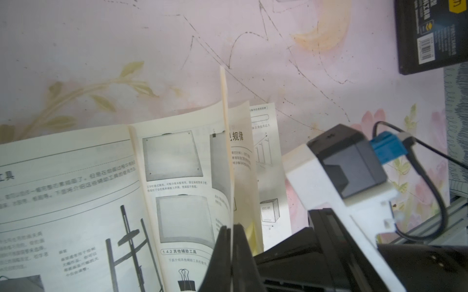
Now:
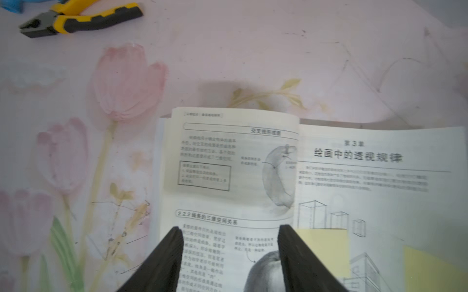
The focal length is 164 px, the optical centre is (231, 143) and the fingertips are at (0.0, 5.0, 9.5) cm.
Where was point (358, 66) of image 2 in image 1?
[205, 42]
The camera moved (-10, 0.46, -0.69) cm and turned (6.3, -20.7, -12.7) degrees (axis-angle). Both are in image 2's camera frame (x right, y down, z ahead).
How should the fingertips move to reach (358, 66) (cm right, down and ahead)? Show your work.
In image 1: (205, 42)
Lens distortion: small
Corrected for the turn = (205, 42) rotated by (-6.3, 20.7, 12.7) degrees = (285, 66)
Shift in x = 285 - 358 = -73 px
Pixels from centre = 285 - 231 = 54 px
Depth = (focal length * move right - pixels from centre * move ahead) / shift = (164 * (-10) - 54 * (-0.69)) / (-73) = (-1640 - (-37.26)) / (-73) = -1602.74 / (-73) = 22.0 cm
Right of the camera ≈ 17.1 cm
Down from the camera ≈ -9.6 cm
From the fingertips = (right, down, depth) - fingertips = (17.1, -9.6, 22.0) - (0.0, 5.0, 9.5) = (17.1, -14.6, 12.5) cm
Would the fingertips close on that exact spot? no
